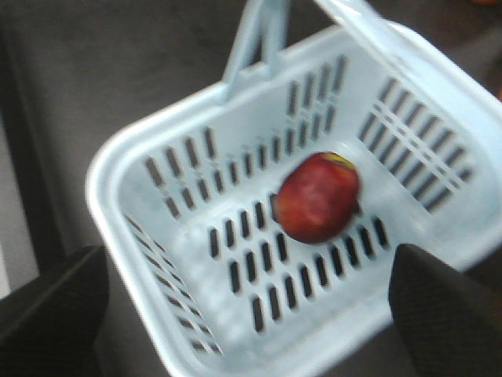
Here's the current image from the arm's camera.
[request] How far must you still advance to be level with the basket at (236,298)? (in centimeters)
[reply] The basket at (236,298): 19.6 centimeters.
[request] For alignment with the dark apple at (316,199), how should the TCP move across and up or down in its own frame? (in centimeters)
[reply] Go 5.7 centimeters right and 6.6 centimeters down.
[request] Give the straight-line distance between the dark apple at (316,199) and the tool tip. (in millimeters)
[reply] 217 millimeters from the fingertips.
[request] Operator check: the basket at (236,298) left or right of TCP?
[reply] Left, no doubt.
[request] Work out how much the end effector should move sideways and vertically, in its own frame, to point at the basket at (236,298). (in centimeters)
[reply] It's 1.2 centimeters left and 16.6 centimeters down in the gripper's frame.
